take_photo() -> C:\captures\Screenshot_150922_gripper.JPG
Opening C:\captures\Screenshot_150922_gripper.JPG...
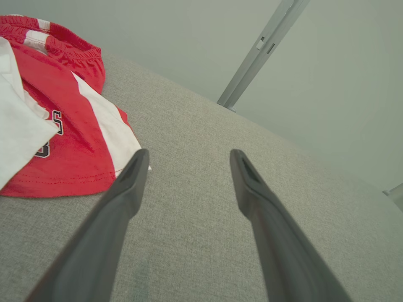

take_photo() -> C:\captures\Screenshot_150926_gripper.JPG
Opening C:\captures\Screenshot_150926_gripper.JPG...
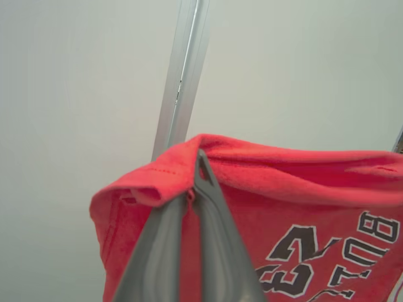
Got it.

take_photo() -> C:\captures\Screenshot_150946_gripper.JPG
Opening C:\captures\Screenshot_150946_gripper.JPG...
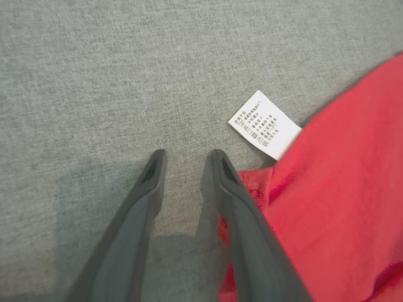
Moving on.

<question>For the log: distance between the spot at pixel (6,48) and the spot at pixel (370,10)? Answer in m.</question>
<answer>0.244 m</answer>
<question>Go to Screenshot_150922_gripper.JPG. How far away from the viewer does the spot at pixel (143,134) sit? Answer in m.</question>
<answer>0.255 m</answer>
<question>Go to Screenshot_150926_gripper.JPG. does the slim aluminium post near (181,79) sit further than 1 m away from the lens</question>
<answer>Nope</answer>
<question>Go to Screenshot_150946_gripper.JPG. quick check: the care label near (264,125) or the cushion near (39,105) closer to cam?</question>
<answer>The cushion</answer>
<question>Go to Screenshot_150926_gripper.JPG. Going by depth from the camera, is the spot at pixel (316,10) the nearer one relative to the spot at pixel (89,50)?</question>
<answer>Nope</answer>
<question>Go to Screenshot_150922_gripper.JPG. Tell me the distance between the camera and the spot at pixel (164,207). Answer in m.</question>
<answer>0.205 m</answer>
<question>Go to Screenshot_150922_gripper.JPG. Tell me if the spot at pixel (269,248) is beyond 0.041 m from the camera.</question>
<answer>Yep</answer>
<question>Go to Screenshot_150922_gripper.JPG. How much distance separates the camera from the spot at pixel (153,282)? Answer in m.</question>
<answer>0.162 m</answer>
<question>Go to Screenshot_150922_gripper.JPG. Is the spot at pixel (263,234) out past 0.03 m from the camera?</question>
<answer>Yep</answer>
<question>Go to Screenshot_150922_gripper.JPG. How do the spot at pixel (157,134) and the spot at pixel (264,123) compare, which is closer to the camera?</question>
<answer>The spot at pixel (157,134)</answer>
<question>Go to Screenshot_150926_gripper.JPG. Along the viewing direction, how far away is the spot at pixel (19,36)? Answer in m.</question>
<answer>0.287 m</answer>
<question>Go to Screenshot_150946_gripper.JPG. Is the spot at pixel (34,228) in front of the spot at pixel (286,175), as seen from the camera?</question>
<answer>Yep</answer>
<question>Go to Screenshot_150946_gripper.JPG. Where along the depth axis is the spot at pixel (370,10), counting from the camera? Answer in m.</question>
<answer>0.164 m</answer>
